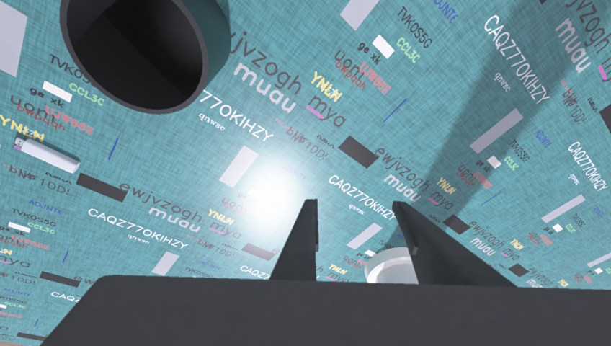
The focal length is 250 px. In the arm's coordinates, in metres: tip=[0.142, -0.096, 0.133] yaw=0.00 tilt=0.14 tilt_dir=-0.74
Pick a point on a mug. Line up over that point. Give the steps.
Mug: at (147, 49)
Going straight down, the gripper lands at: (320, 107)
Gap right in the image ≈ -0.140 m
Gap up in the image ≈ 0.050 m
Image right, in the arm's axes = (cos(yaw), sin(yaw)) = (cos(0.00), sin(0.00)) = (1.000, 0.000)
Image up, in the arm's axes = (-sin(yaw), cos(yaw)) = (0.000, 1.000)
Move = gap right × image right + gap up × image up = -0.140 × (1.000, 0.000) + 0.050 × (0.000, 1.000) = (-0.140, 0.050) m
Goal = tip + move = (0.142, -0.096) + (-0.140, 0.050) = (0.002, -0.046) m
Length of the move = √((-0.140)² + 0.050²) = 0.149 m
Already lined up (within 0.02 m)? 0.149 ≥ 0.02, so no
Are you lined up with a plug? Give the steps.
Plug: at (48, 154)
Going straight down, the gripper lands at: (320, 107)
Gap right in the image ≈ -0.258 m
Gap up in the image ≈ -0.039 m
Image right, in the arm's axes = (cos(yaw), sin(yaw)) = (cos(0.00), sin(0.00)) = (1.000, 0.000)
Image up, in the arm's axes = (-sin(yaw), cos(yaw)) = (0.000, 1.000)
Move = gap right × image right + gap up × image up = -0.258 × (1.000, 0.000) + (-0.039) × (0.000, 1.000) = (-0.258, -0.039) m
Goal = tip + move = (0.142, -0.096) + (-0.258, -0.039) = (-0.116, -0.135) m
Length of the move = √((-0.258)² + (-0.039)²) = 0.261 m
Lined up (within 0.02 m)? 0.261 ≥ 0.02, so no
